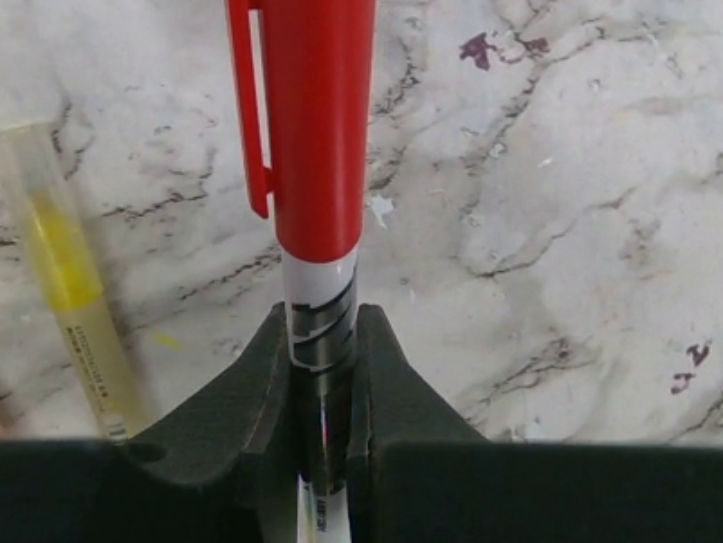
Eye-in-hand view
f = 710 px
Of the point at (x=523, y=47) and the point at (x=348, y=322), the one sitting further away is the point at (x=523, y=47).
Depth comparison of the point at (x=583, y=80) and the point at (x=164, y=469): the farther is the point at (x=583, y=80).
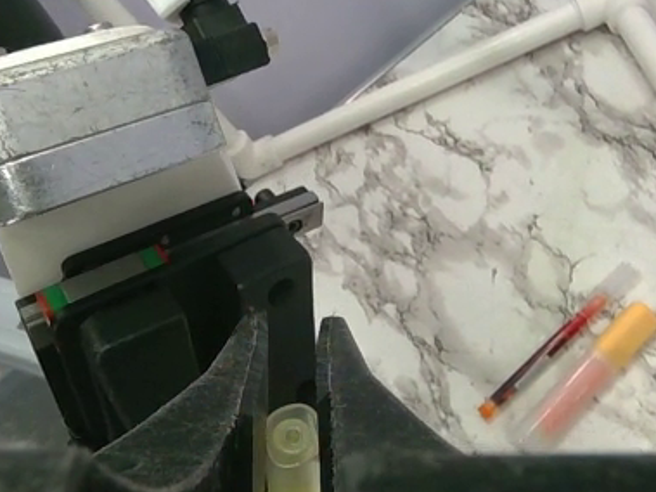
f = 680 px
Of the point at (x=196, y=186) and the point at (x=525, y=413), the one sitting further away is the point at (x=525, y=413).
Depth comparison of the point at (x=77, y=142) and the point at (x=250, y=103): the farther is the point at (x=250, y=103).
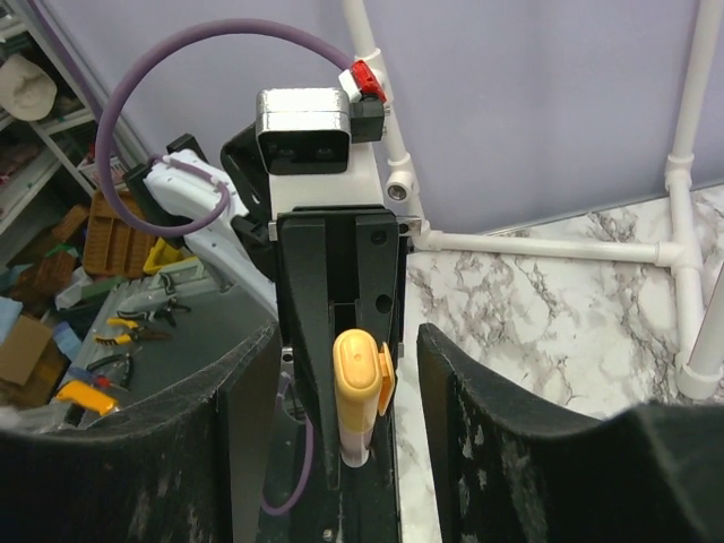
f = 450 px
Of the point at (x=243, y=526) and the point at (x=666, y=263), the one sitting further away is the point at (x=666, y=263).
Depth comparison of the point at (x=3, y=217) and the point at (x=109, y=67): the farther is the point at (x=3, y=217).
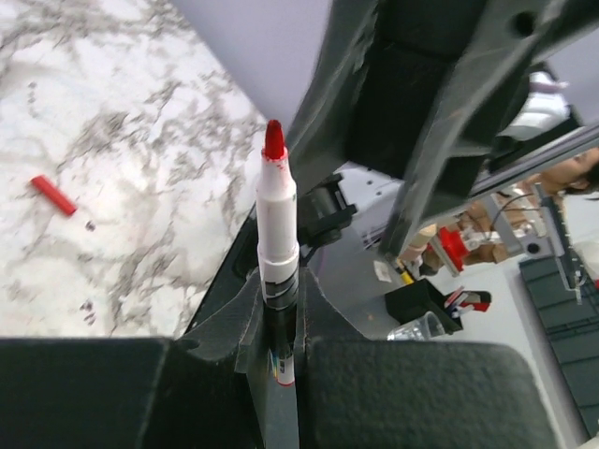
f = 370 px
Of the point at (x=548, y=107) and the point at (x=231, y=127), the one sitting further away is the point at (x=231, y=127).
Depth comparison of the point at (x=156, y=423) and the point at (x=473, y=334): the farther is the point at (x=473, y=334).
